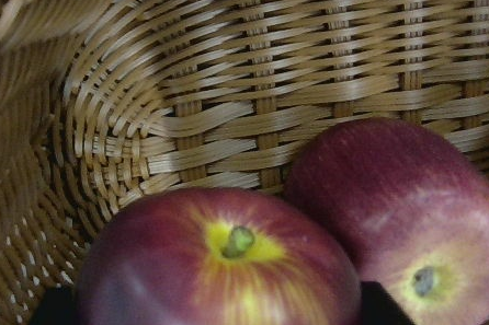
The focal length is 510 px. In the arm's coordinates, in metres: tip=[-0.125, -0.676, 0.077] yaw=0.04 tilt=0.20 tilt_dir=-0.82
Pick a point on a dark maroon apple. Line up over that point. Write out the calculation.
Dark maroon apple: pixel (219, 303)
Going straight down, the gripper lands at: (178, 207)
Error right in the image ≈ -0.006 m, after correcting for the viewing angle (in raw pixels, the point is right of the landing spot)
Error up in the image ≈ 0.026 m, after correcting for the viewing angle (in raw pixels, the point is below the landing spot)
Image right, in the arm's axes = (cos(yaw), sin(yaw)) = (cos(0.04), sin(0.04)) = (0.999, 0.040)
Image up, in the arm's axes = (-sin(yaw), cos(yaw)) = (-0.040, 0.999)
Move = error right × image right + error up × image up = -0.006 × (0.999, 0.040) + 0.026 × (-0.040, 0.999) = (-0.007, 0.026) m
Target = tip + move = (-0.125, -0.676) + (-0.007, 0.026) = (-0.132, -0.650) m
Distance to move = √((-0.007)² + 0.026²) = 0.027 m
Lined up before moving (within 0.02 m)? 0.027 ≥ 0.02, so no
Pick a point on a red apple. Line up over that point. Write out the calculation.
Red apple: pixel (411, 221)
Going straight down, the gripper lands at: (178, 207)
Error right in the image ≈ 0.067 m
Error up in the image ≈ 0.020 m, after correcting for the viewing angle (in raw pixels, the point is below the landing spot)
Image right, in the arm's axes = (cos(yaw), sin(yaw)) = (cos(0.04), sin(0.04)) = (0.999, 0.040)
Image up, in the arm's axes = (-sin(yaw), cos(yaw)) = (-0.040, 0.999)
Move = error right × image right + error up × image up = 0.067 × (0.999, 0.040) + 0.020 × (-0.040, 0.999) = (0.066, 0.023) m
Target = tip + move = (-0.125, -0.676) + (0.066, 0.023) = (-0.059, -0.653) m
Distance to move = √(0.066² + 0.023²) = 0.070 m
Lined up before moving (within 0.02 m)? 0.070 ≥ 0.02, so no
